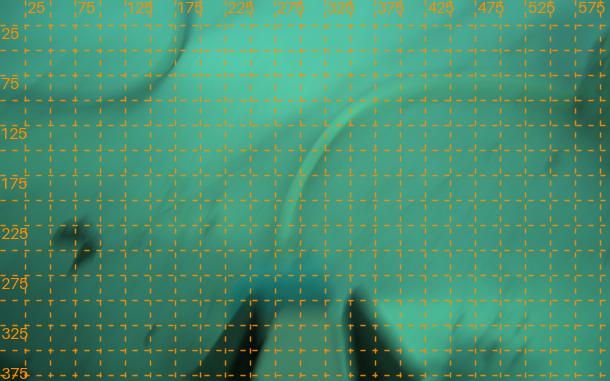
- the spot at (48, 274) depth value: 13.7 cm.
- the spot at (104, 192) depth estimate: 14.2 cm.
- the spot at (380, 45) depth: 14.4 cm.
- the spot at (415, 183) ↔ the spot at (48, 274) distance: 23.9 cm.
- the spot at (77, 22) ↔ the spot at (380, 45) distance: 22.1 cm.
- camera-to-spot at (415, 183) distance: 13.3 cm.
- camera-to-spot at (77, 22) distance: 15.8 cm.
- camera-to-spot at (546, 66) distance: 13.7 cm.
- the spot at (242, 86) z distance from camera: 14.6 cm.
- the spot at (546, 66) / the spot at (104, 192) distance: 29.8 cm.
